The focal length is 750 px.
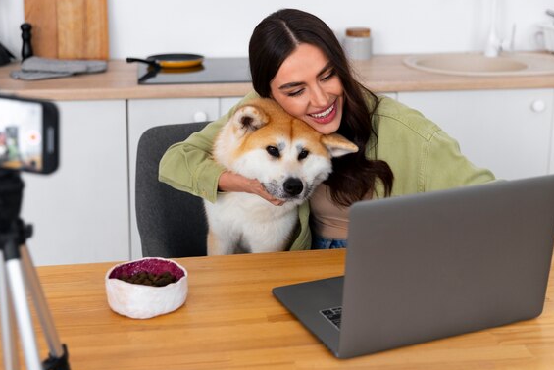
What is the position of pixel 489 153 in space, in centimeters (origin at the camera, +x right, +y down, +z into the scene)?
(78, -12, 278)

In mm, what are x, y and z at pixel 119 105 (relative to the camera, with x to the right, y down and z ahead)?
(-531, -267, 2529)

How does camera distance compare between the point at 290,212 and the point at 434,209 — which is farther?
the point at 290,212

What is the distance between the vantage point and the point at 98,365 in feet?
3.64

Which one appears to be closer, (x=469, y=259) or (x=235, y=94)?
(x=469, y=259)

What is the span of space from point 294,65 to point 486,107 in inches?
51.3

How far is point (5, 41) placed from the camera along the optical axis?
2.94m

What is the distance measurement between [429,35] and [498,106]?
58cm

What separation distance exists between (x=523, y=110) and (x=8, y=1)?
1983mm

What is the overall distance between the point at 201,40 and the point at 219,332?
79.8 inches

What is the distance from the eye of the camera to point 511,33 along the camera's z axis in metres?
3.21

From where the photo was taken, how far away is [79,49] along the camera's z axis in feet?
9.48

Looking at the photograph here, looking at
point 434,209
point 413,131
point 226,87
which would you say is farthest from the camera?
point 226,87

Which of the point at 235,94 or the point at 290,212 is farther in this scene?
the point at 235,94

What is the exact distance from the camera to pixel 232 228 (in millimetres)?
1849

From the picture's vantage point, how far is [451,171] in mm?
1600

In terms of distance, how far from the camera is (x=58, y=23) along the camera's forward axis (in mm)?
2853

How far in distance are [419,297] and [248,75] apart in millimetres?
1701

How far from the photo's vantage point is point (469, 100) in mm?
2699

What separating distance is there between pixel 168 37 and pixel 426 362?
2187 millimetres

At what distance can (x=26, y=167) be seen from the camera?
2.70ft

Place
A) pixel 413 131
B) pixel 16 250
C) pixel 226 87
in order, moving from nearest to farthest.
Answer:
pixel 16 250, pixel 413 131, pixel 226 87

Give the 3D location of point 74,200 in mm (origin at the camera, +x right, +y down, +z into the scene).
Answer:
(-706, 55, 2611)
